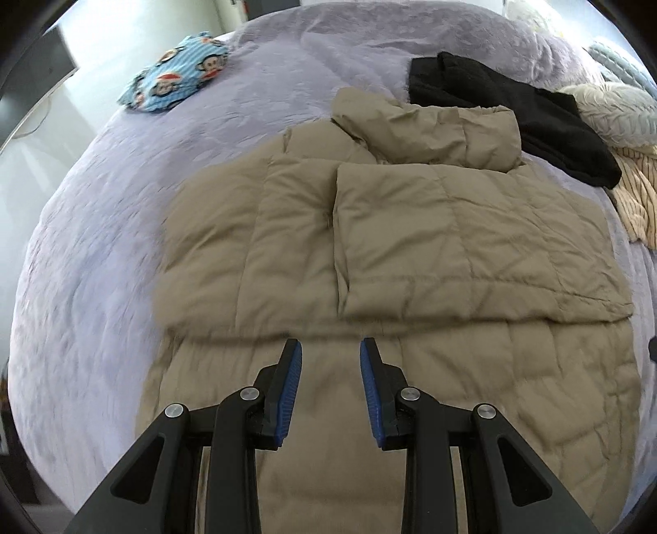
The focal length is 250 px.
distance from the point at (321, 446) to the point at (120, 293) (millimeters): 264
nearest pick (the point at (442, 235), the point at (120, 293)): point at (442, 235)
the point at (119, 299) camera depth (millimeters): 212
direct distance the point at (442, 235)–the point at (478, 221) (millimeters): 39
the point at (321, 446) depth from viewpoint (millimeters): 131
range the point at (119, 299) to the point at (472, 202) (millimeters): 378
